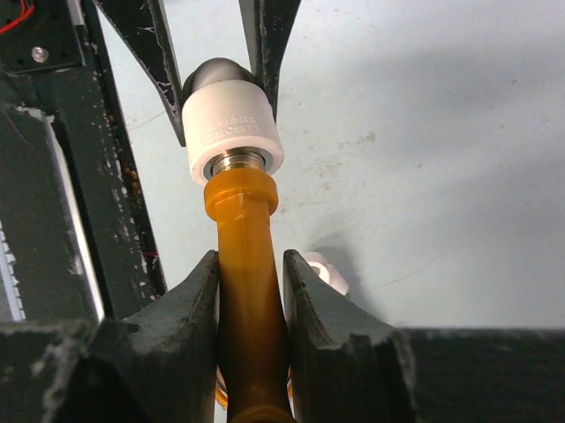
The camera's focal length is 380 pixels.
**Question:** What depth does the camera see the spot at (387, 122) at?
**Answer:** The spot at (387, 122) is at a depth of 46 cm.

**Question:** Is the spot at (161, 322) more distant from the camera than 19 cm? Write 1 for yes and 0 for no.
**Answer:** 0

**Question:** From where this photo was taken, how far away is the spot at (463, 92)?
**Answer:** In this image, the depth of the spot at (463, 92) is roughly 50 cm.

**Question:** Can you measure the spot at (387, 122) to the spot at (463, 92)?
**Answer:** Between the spot at (387, 122) and the spot at (463, 92), the distance is 12 cm.

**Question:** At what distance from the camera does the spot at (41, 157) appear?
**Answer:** From the look of it, the spot at (41, 157) is 35 cm from the camera.

